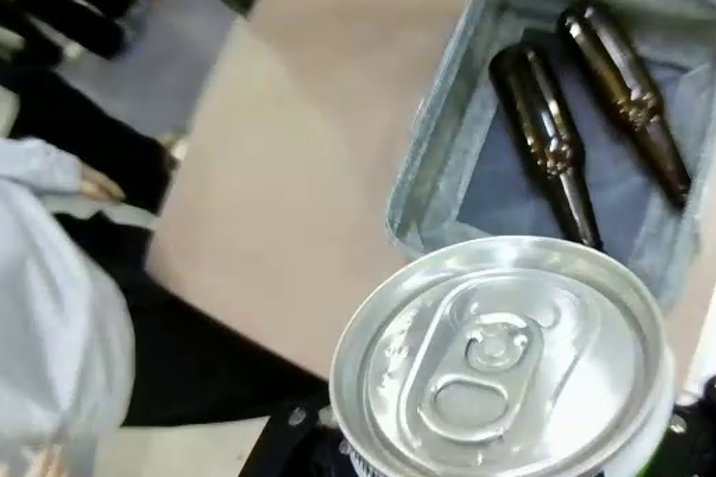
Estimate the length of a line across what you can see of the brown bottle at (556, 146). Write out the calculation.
Physical size ≈ 5.0 cm
Edge pixels: (524, 160), (579, 137)
Size in the image = √((579 - 524)² + (160 - 137)²) = 60 px
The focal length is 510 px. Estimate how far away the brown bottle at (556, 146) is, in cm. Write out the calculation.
Distance = focal length × physical size / size in the image = 510 × 5.0 / 60 = 42.5 cm
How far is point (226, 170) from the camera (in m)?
0.559
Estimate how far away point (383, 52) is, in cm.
52.1
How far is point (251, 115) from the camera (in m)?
0.563
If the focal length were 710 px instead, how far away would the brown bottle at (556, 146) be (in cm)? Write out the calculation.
Distance = focal length × physical size / size in the image = 710 × 5.0 / 60 = 59.2 cm
